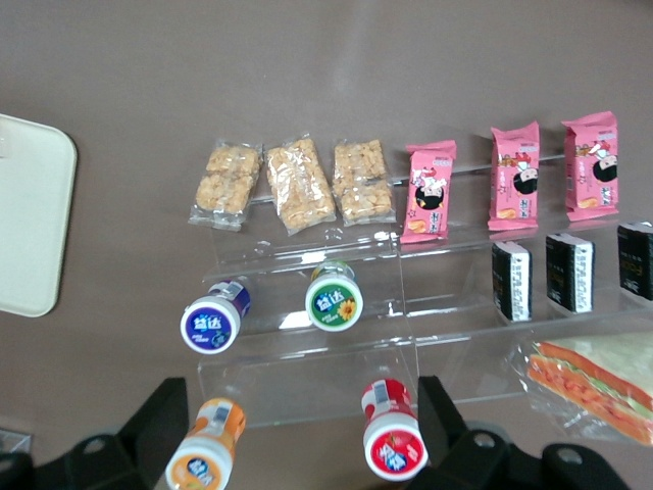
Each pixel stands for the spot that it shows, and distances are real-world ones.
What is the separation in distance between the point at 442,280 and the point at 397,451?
0.27 meters

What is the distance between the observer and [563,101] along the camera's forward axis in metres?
0.50

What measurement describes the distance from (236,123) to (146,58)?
13.9 centimetres

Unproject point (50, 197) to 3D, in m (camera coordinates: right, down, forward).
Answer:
(-0.381, -0.065, 0.529)

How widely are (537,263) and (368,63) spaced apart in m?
0.33

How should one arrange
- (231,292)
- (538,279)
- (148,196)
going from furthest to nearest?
(148,196), (538,279), (231,292)

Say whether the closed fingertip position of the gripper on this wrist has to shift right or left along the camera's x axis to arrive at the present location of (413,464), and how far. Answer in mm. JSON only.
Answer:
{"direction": "right", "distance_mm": 81}

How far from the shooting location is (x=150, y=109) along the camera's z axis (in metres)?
0.51

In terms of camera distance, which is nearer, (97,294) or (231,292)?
(231,292)

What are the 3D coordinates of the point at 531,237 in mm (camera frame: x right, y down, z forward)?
(237, -10, 464)

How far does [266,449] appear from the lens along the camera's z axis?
593 millimetres

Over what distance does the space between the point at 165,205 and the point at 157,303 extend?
0.460ft

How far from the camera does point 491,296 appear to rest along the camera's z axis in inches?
21.49

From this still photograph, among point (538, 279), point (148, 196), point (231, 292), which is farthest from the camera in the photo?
point (148, 196)

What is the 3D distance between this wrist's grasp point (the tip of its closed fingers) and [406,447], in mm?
224

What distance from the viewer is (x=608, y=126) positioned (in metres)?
0.45

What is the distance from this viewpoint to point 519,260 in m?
0.39

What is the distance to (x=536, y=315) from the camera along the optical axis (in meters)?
0.46

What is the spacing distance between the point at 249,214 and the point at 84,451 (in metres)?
0.45

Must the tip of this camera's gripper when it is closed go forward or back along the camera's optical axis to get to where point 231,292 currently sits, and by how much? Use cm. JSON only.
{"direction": "forward", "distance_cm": 27.6}

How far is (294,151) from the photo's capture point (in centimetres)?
49.2

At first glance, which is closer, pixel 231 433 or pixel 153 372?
pixel 231 433

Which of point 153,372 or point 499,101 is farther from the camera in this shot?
point 153,372

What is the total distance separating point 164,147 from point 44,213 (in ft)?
0.63

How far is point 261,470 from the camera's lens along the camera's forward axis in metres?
0.60

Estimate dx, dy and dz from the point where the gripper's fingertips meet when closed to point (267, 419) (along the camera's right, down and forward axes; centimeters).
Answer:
(-6.0, 13.7, 27.5)

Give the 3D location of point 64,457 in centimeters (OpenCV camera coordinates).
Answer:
(-6.4, 5.1, 9.4)
